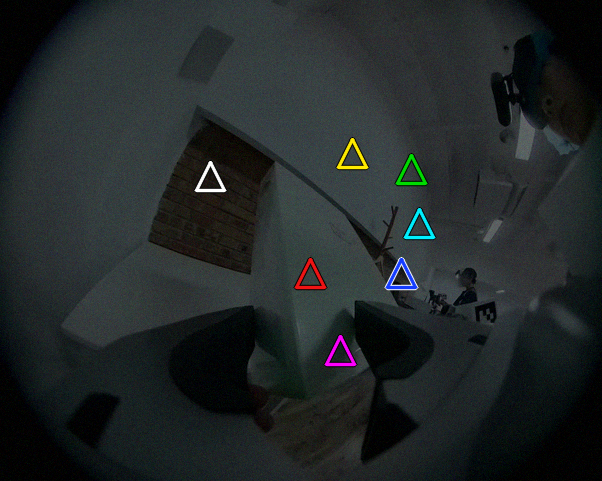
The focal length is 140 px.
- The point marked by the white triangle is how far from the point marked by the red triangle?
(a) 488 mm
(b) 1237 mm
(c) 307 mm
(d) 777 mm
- (d) 777 mm
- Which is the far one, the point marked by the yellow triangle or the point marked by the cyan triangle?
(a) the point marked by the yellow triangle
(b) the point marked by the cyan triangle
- (b) the point marked by the cyan triangle
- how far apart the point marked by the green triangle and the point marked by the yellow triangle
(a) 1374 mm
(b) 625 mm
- (a) 1374 mm
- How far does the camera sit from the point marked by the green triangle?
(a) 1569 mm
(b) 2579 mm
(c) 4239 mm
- (a) 1569 mm
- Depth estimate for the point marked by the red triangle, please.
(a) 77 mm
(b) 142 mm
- (a) 77 mm
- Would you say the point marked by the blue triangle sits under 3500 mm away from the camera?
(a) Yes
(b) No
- (a) Yes
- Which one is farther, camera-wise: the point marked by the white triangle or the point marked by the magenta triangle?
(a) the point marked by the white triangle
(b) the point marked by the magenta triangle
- (a) the point marked by the white triangle
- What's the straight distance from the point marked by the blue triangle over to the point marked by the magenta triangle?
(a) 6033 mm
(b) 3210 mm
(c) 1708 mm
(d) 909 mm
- (b) 3210 mm
